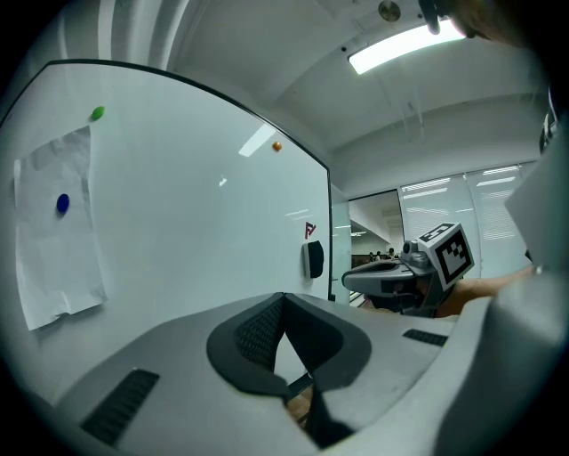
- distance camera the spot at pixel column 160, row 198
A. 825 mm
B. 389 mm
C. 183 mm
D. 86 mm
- C
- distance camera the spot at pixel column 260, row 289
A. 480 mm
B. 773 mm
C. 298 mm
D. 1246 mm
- C
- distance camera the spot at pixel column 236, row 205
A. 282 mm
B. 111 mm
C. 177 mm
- A
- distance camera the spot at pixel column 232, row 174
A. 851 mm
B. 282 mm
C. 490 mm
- B
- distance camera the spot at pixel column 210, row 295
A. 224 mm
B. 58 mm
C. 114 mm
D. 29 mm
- A
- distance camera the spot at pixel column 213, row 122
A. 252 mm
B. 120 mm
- A
